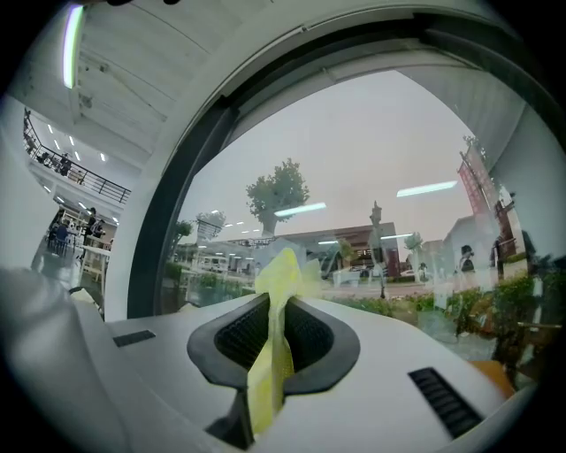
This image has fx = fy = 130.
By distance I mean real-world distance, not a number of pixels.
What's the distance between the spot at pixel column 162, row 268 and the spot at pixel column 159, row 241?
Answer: approximately 12.6 cm
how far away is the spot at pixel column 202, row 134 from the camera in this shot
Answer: approximately 71.1 cm
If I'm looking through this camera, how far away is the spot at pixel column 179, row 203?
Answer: approximately 59.6 cm
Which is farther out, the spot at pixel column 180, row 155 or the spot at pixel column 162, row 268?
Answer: the spot at pixel column 180, row 155
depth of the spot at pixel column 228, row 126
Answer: approximately 88.0 cm
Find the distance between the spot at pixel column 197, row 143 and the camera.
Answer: approximately 68.3 cm
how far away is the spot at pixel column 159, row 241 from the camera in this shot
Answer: approximately 49.8 cm
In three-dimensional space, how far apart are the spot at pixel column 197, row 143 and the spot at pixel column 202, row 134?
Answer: approximately 9.2 cm
